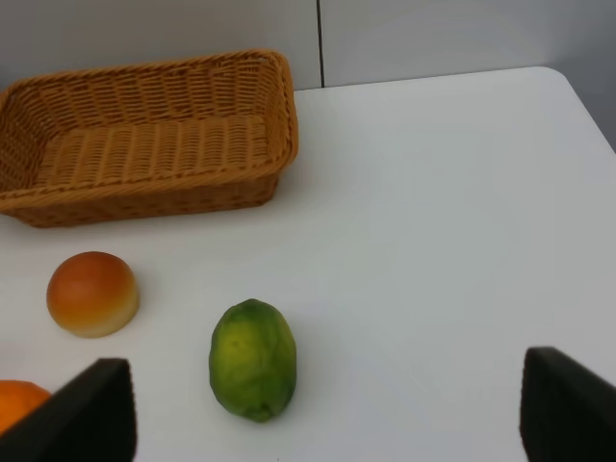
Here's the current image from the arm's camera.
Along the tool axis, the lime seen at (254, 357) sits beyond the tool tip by 21.3 cm.
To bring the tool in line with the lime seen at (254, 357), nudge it left.
